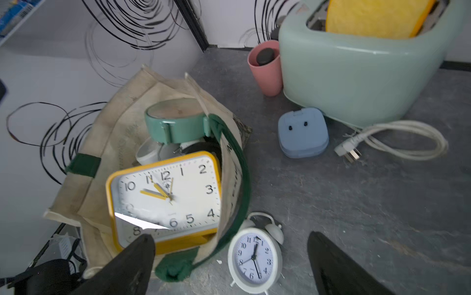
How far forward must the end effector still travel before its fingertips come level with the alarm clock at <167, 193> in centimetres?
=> 10.9
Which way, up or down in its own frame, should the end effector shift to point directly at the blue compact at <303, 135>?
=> down
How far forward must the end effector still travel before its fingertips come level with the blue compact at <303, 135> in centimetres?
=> 23.7
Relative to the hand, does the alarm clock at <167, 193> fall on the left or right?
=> left
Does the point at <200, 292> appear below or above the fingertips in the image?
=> below
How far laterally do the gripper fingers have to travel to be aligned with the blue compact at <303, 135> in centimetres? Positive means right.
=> 14.0
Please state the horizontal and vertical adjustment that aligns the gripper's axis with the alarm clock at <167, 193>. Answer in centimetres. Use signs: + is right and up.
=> -8.6, -6.2
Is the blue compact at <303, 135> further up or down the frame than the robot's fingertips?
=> up
